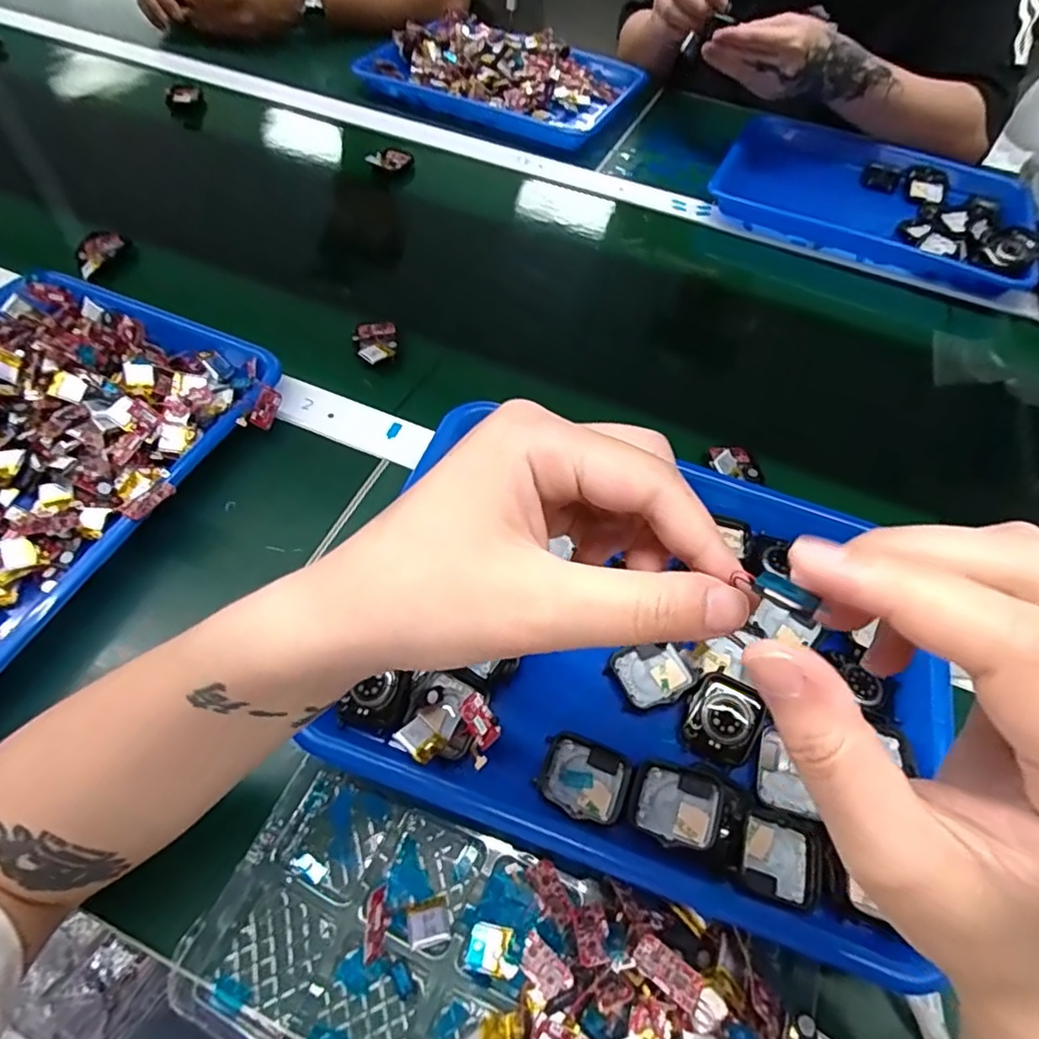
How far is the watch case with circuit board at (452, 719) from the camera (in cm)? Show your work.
Endpoints: (410, 698), (499, 736)
Real size ≈ 5.0 cm
Size in the image = √((499 - 410)² + (736 - 698)²) = 97 px
Focal length ≈ 610 px
Depth = focal length · real size / size in the image = 610 · 5.0 / 97 = 31.4 cm
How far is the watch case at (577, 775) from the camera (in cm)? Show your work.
Endpoints: (541, 767), (625, 799)
Real size ≈ 4.5 cm
Size in the image = √((625 - 541)² + (799 - 767)²) = 90 px
Depth = focal length · real size / size in the image = 610 · 4.5 / 90 = 30.5 cm
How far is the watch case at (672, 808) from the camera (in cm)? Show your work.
Endpoints: (635, 801), (722, 816)
Real size ≈ 4.3 cm
Size in the image = √((722 - 635)² + (816 - 801)²) = 88 px
Depth = focal length · real size / size in the image = 610 · 4.3 / 88 = 29.8 cm
